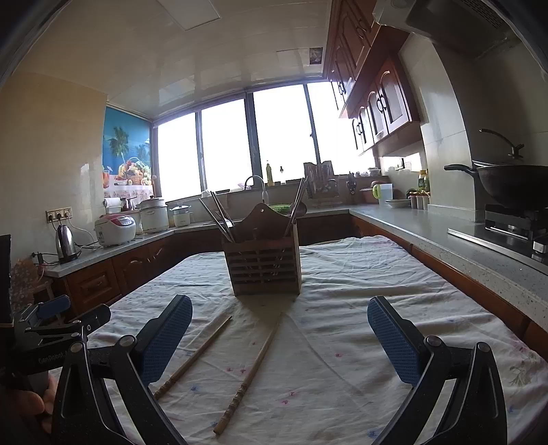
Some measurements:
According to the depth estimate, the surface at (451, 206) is 608 millimetres from the camera.
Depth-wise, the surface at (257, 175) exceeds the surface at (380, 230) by 1273 millimetres.
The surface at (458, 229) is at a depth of 425 millimetres.
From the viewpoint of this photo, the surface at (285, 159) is 2001 millimetres away.
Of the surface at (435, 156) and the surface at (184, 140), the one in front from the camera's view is the surface at (435, 156).
